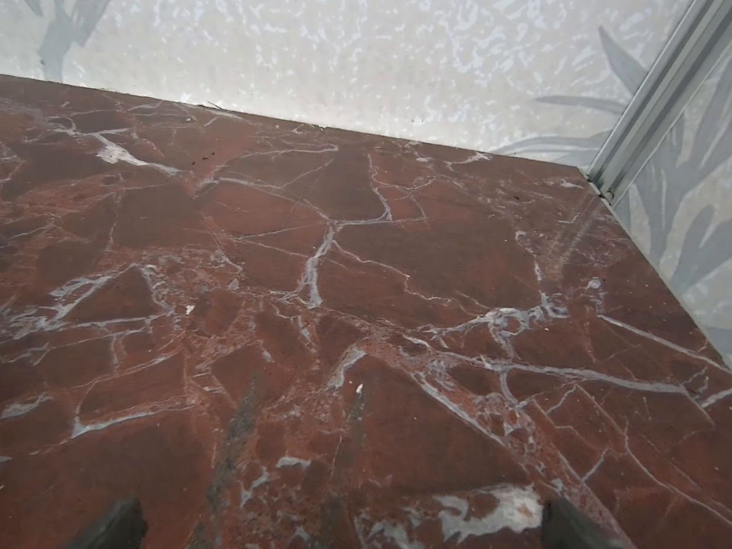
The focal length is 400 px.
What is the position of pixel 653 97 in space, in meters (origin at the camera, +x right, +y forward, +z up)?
(0.284, 0.430, 0.165)

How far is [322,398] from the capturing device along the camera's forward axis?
0.198 m

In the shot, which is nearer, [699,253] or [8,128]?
[8,128]

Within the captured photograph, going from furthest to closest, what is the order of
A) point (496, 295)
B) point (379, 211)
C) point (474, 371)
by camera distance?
point (379, 211), point (496, 295), point (474, 371)

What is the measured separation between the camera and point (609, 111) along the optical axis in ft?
1.497

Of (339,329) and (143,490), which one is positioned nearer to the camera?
(143,490)

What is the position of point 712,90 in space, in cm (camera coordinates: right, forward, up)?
(31.2, 39.6, 15.6)

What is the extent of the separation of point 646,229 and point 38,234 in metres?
0.543

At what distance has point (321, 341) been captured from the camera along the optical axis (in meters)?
0.221

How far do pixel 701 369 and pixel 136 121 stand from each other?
45.6 centimetres

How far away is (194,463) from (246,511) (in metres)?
0.029

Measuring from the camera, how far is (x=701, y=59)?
1.309ft

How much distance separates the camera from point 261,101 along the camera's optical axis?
1.386 feet

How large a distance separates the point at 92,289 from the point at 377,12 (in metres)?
0.334

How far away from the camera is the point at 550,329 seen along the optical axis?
267 millimetres

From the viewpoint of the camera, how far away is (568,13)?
1.310 ft

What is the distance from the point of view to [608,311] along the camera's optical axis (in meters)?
0.292

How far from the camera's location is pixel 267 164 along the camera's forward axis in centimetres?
33.2

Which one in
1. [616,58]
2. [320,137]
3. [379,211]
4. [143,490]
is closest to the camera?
[143,490]

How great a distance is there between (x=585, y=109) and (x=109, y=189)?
18.29 inches

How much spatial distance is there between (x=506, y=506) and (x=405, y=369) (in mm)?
75

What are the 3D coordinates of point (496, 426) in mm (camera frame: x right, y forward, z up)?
(66, 209, -73)

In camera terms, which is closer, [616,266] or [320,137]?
[616,266]
